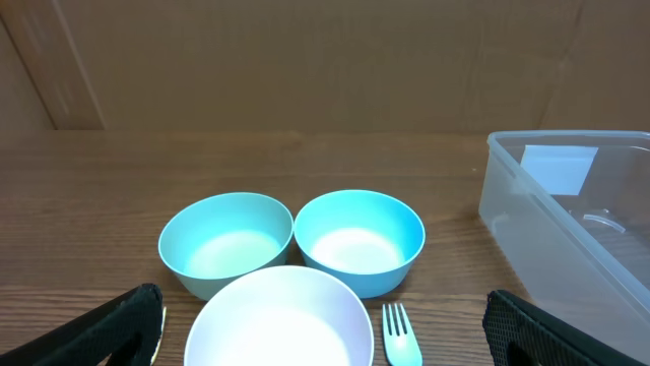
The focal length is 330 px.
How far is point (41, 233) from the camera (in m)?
0.368
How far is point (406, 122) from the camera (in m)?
0.596
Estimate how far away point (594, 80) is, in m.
0.550
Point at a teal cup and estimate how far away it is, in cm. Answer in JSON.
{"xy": [360, 229], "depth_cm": 36.1}
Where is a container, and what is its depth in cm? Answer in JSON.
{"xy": [587, 163], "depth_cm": 36.5}
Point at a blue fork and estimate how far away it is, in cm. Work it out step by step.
Pixel: (400, 346)
Edges: (384, 339), (412, 332)
Apparent size = sqrt((412 - 384)**2 + (339 - 332)**2) = 29 px
Actual size ~ 2.3 cm
Distance = focal length * actual size / apparent size = 330 * 2.3 / 29 = 26.2 cm
